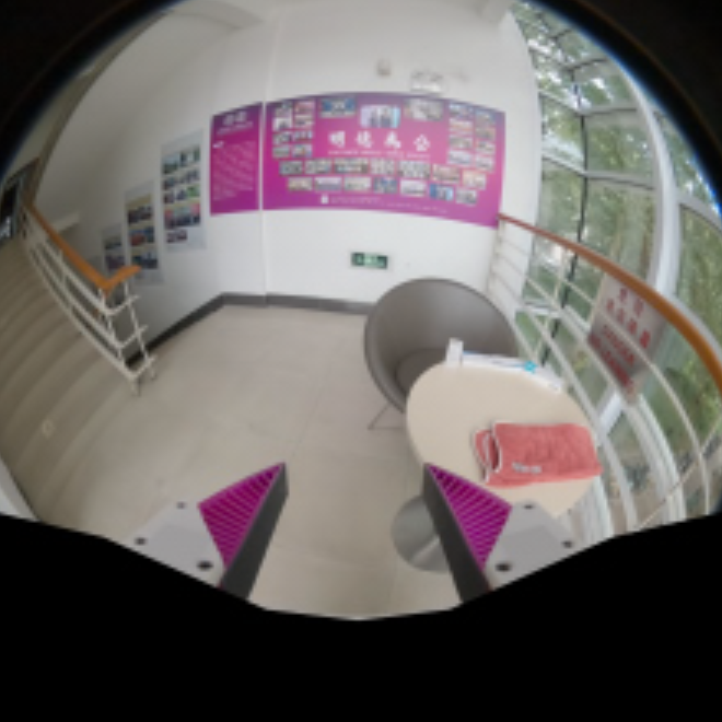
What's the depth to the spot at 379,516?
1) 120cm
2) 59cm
1
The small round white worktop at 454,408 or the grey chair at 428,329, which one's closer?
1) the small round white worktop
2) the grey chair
1
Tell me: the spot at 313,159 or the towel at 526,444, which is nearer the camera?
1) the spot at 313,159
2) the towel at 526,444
2
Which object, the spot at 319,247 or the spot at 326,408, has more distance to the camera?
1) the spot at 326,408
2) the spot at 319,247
2
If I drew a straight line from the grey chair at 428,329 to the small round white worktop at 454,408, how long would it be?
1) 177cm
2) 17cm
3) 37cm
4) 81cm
4
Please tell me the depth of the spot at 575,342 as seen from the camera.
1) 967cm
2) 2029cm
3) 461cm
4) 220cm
4
